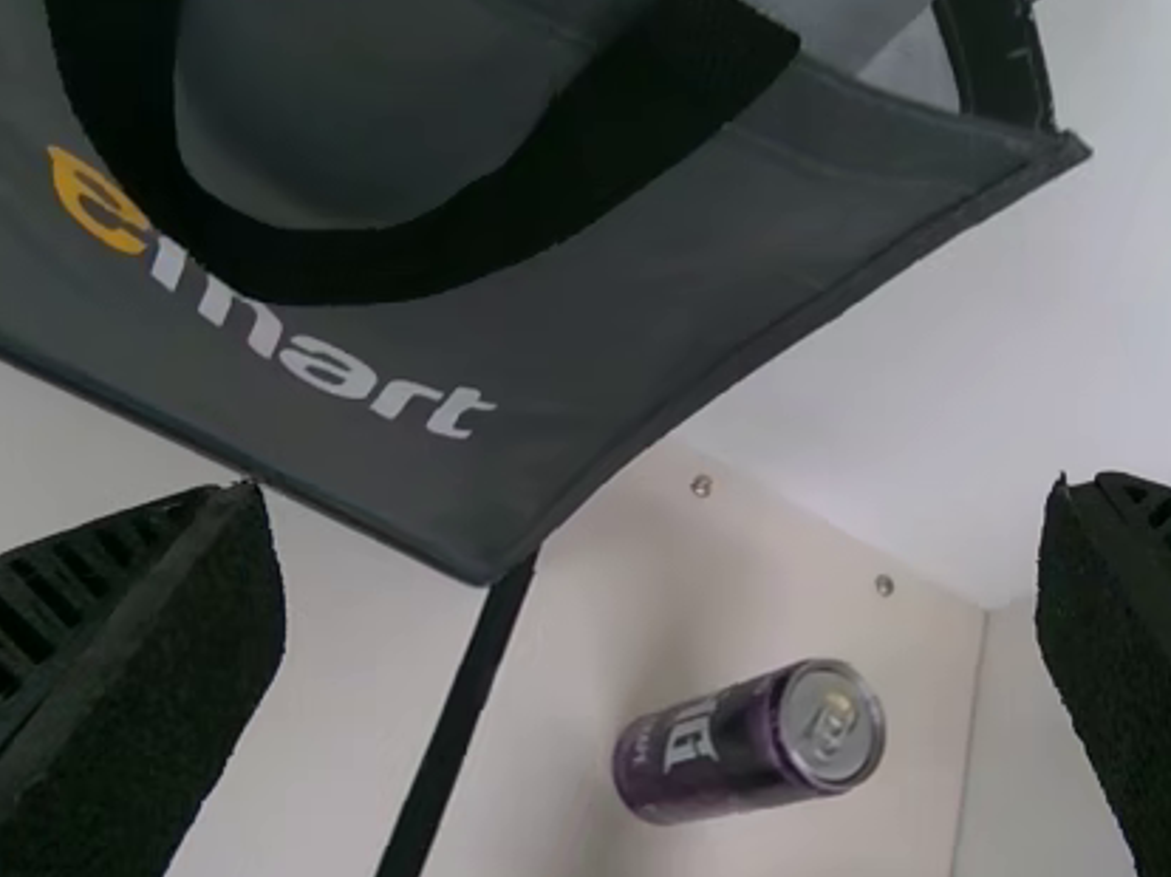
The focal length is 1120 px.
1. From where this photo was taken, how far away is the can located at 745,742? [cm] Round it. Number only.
47
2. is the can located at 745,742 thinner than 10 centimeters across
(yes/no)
yes
